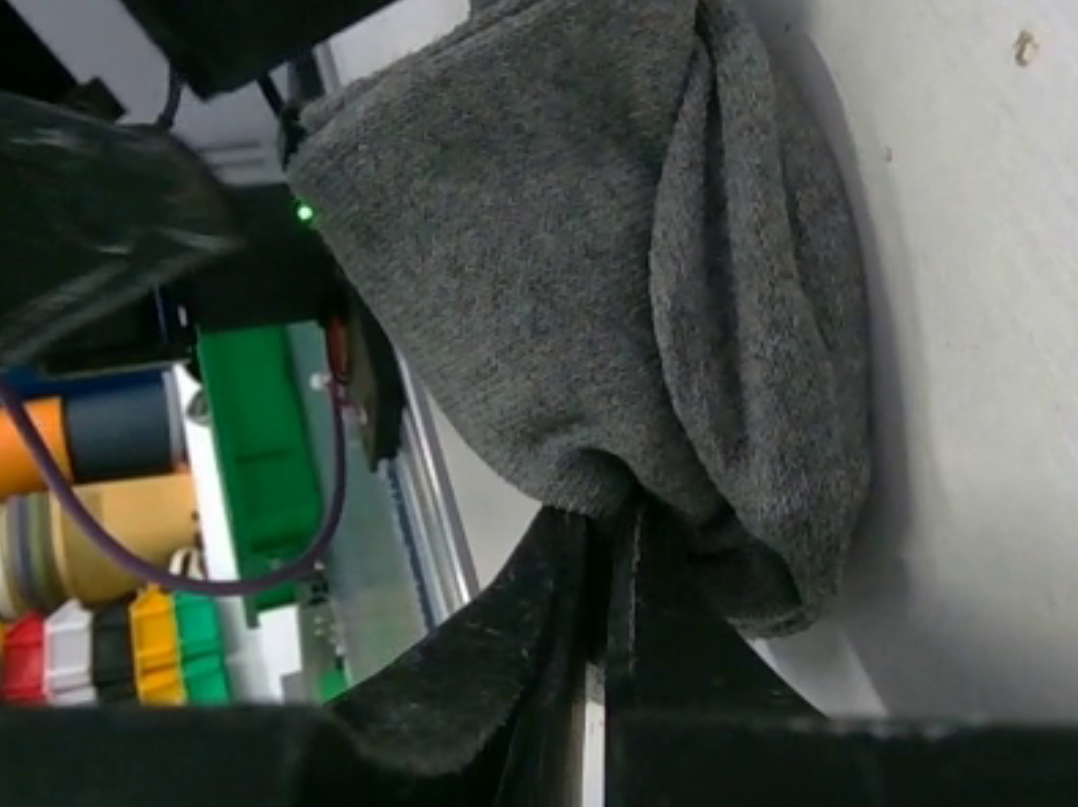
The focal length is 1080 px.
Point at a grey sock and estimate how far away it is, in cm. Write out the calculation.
Pixel: (584, 206)
Edge pixels: (470, 16), (822, 603)
Size in pixels = sqrt((822 - 470)**2 + (603 - 16)**2) = 684 px
Actual size ~ 7.9 cm
Distance from the camera = focal length * actual size / size in pixels = 1080 * 7.9 / 684 = 12.5 cm
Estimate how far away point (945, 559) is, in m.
0.116
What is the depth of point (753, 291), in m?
0.119
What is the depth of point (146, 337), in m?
0.426
